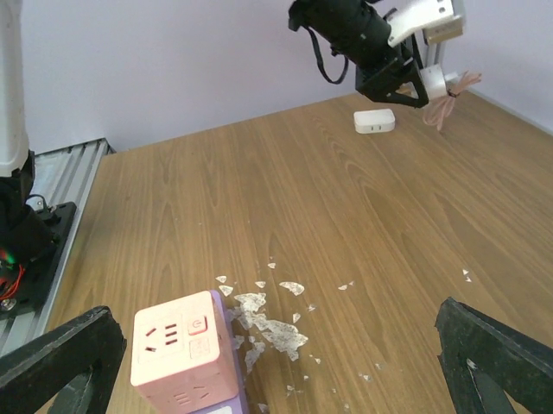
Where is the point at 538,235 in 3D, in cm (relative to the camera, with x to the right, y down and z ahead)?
(28.1, 3.0, 36.0)

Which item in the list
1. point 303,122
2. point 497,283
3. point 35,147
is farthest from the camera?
point 35,147

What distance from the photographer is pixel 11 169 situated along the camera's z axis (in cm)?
35.9

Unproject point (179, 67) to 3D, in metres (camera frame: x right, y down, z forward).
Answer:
(-0.186, -0.266, 0.635)

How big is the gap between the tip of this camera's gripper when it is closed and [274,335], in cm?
24.1

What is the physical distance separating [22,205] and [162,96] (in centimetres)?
35.2

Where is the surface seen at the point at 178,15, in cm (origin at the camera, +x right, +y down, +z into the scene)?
(-17.2, -33.4, 58.1)

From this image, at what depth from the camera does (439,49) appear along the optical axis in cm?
70.9

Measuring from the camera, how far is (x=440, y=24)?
35.5cm

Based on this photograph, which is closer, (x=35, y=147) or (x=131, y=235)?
(x=131, y=235)

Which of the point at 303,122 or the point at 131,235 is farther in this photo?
the point at 303,122

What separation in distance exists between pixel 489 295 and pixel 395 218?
0.130 metres

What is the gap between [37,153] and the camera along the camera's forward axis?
2.255 feet

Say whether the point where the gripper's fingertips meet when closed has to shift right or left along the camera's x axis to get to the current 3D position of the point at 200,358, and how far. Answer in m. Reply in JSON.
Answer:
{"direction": "left", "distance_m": 0.051}

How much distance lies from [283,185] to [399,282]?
0.722ft

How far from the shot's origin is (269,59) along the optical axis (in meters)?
0.661

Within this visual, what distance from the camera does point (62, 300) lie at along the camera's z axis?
392 millimetres

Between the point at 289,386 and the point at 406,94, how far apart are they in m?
0.387

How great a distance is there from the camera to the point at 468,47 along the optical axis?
0.634 meters

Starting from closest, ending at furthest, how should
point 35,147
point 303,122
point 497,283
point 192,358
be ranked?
point 192,358
point 497,283
point 303,122
point 35,147

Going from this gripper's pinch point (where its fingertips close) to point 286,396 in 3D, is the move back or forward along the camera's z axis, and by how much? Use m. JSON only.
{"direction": "forward", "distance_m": 0.182}

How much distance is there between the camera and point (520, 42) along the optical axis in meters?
0.526

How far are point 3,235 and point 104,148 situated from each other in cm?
32.5

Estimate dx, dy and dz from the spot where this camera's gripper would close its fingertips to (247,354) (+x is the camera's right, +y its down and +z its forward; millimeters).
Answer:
(-28, 102, 214)

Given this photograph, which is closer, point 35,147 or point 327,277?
point 327,277

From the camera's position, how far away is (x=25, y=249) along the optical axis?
41.7 cm

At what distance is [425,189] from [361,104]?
27.1 centimetres
